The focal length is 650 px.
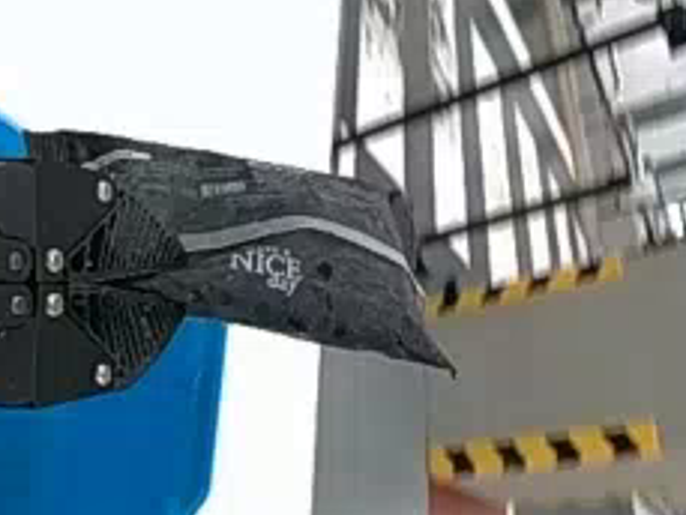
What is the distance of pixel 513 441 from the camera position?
7.218 feet

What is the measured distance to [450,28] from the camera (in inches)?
156.45

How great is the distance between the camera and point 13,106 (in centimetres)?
34.0

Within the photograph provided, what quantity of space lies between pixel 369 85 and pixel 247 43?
232.9 centimetres

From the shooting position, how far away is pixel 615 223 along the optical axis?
7813mm

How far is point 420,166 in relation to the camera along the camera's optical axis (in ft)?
10.13

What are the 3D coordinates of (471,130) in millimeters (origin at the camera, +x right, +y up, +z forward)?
(801, 787, 4005)

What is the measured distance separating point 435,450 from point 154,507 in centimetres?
220.9

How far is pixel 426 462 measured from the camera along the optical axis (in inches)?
92.01

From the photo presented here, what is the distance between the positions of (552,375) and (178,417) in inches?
84.11

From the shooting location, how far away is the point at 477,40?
4.56 m

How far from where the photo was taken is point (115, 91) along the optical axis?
0.40 metres

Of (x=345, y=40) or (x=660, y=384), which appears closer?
(x=660, y=384)

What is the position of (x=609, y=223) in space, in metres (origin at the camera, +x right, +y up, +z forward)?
(3.275, 0.424, 7.787)

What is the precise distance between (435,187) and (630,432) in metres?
1.56

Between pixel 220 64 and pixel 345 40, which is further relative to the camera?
pixel 345 40

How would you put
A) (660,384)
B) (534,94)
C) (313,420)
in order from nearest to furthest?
(313,420)
(660,384)
(534,94)
